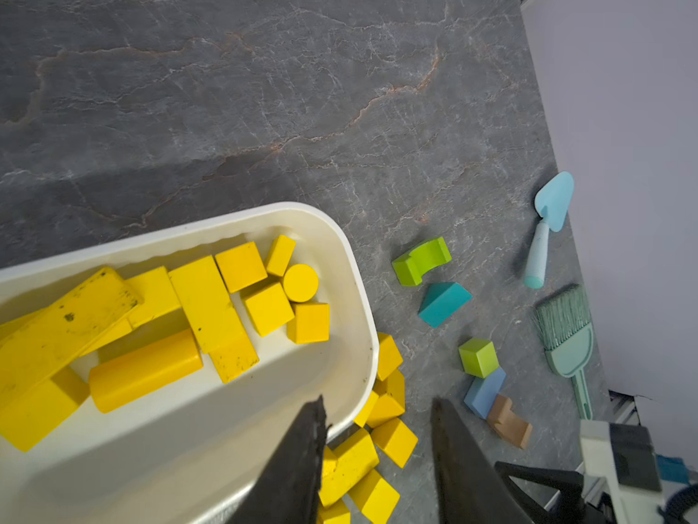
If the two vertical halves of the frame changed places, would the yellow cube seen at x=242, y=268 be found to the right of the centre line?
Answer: yes
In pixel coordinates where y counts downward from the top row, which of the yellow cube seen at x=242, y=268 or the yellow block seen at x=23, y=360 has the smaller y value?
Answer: the yellow cube
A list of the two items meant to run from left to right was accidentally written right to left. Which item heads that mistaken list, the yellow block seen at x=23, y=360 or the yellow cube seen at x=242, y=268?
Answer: the yellow cube
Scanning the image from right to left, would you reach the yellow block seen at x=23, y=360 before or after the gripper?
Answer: after
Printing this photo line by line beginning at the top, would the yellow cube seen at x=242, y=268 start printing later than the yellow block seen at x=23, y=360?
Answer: no
